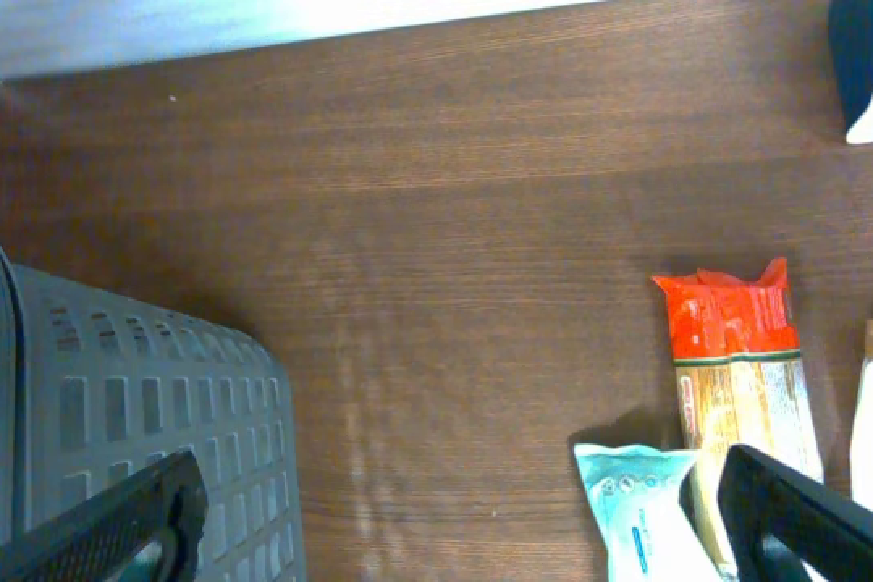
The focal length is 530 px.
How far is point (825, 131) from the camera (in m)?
0.395
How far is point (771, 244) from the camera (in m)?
0.391
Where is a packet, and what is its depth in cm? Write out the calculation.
Position in the image: (731, 325)
Endpoints: (683, 429), (808, 408)
Apparent size = sqrt((808 - 683)^2 + (429 - 408)^2) = 127 px
True size: about 8.1 cm
Distance from the camera = focal length * true size / apparent size = 530 * 8.1 / 127 = 33.8 cm
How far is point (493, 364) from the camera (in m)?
0.415
